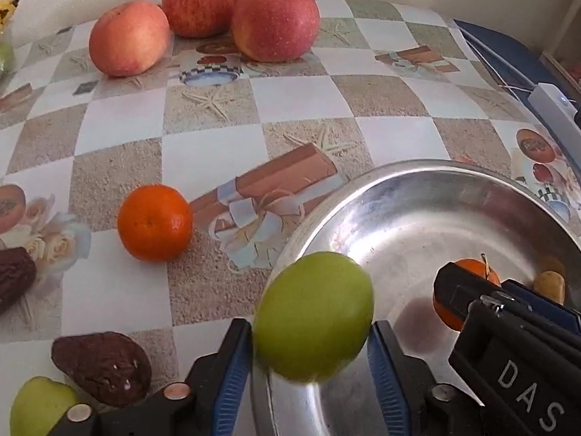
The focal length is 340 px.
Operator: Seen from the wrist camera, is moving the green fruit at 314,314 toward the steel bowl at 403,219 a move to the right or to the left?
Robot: right
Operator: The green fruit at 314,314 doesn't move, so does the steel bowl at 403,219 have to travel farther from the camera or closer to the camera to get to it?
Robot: closer
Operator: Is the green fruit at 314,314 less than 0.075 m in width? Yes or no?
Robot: yes
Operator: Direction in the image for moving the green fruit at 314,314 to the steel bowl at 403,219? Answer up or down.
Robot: up
